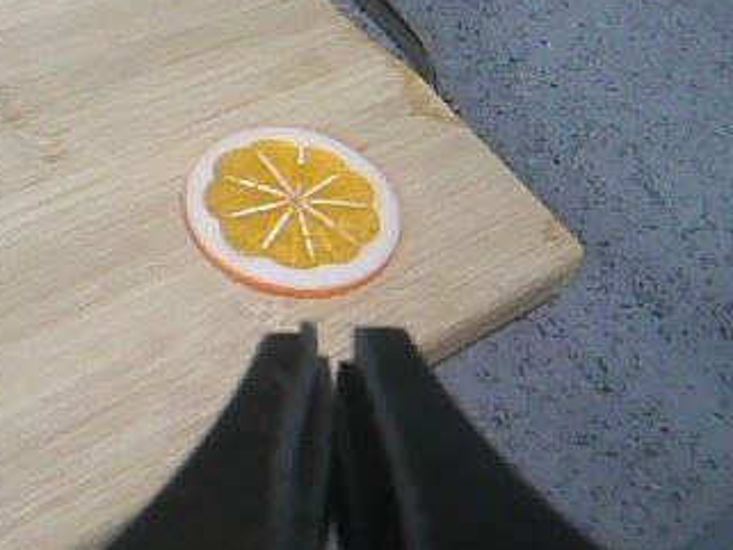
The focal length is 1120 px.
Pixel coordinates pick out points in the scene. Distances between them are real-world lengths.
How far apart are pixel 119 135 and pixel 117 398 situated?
0.081 metres

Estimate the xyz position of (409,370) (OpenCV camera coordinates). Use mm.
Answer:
(4, 9, 110)

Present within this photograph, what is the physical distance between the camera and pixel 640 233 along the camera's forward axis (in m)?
0.344

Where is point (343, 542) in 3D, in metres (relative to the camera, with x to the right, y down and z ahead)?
(-0.002, 0.026, 0.113)

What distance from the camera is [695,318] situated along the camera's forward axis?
1.077 feet

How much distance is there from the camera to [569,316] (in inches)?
12.62

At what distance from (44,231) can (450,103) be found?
13.9 centimetres

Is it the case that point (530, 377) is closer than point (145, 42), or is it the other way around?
point (530, 377)

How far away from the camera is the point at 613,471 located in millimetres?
293

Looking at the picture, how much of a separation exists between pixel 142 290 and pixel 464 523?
0.208 m

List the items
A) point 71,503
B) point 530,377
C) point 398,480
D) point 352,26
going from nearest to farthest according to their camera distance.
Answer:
1. point 398,480
2. point 71,503
3. point 530,377
4. point 352,26

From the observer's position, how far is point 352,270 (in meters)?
0.295

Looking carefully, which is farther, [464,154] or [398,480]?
[464,154]

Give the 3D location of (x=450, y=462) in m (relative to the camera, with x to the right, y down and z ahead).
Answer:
(0.007, 0.015, 0.092)

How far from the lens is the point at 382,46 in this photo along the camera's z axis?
1.207ft

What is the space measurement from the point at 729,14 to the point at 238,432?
1.225 ft

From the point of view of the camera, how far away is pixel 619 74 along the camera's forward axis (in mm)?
388

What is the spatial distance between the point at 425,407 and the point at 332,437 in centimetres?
1.7

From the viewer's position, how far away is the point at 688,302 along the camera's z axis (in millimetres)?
331

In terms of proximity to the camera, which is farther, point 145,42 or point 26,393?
point 145,42

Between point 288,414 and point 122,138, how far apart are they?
220mm

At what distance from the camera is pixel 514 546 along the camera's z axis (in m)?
0.079

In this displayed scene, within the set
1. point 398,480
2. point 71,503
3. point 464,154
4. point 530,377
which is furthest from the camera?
point 464,154
